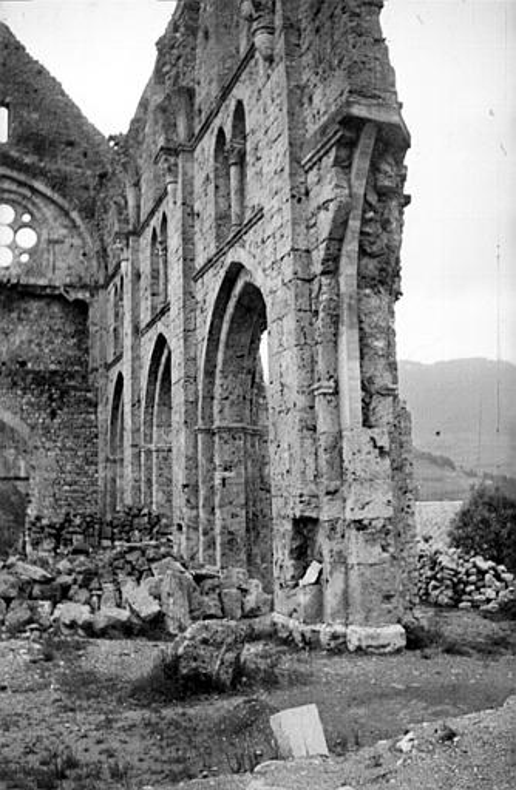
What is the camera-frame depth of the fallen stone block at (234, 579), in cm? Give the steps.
Edge pixels: (220, 578), (249, 578)
Real span across the view ≈ 35.7 cm
Span in pixels = 249 - 220 = 29 px
Focal length ≈ 790 px
Depth = focal length * real span / span in pixels = 790 * 35.7 / 29 = 972.5 cm
